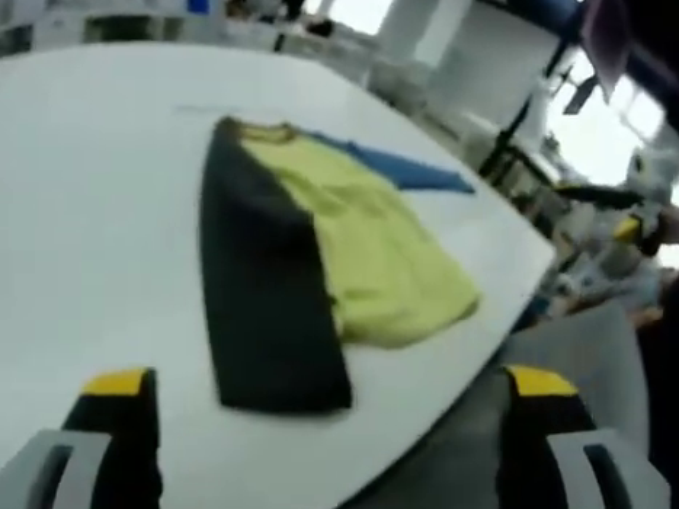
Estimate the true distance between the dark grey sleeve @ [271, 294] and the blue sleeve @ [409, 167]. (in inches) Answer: Straight line: 18.0 inches.
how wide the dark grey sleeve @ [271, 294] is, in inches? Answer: I'd estimate 4.1 inches.
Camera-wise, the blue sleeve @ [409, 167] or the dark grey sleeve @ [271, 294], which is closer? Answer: Looks like the dark grey sleeve.
